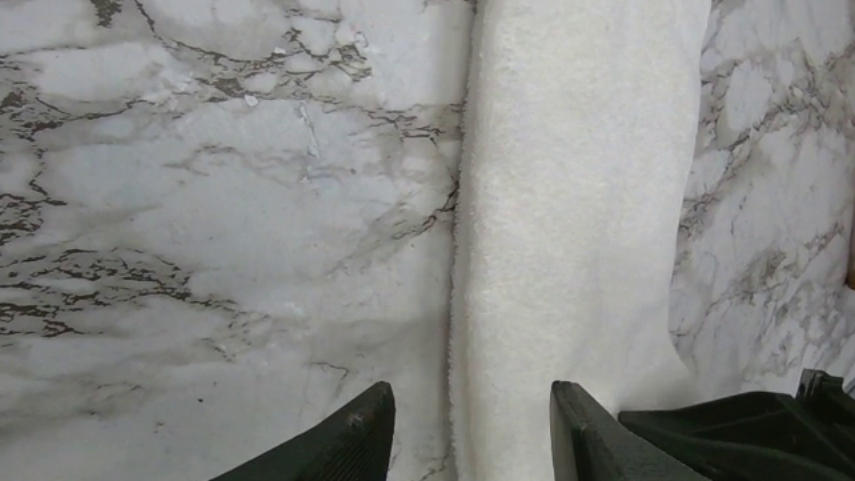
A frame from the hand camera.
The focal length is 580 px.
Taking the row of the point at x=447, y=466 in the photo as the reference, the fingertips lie above it.
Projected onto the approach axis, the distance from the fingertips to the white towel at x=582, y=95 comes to 14.1 cm.
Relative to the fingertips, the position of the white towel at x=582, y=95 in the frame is higher.
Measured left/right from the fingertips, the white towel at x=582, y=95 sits 4.3 cm right.
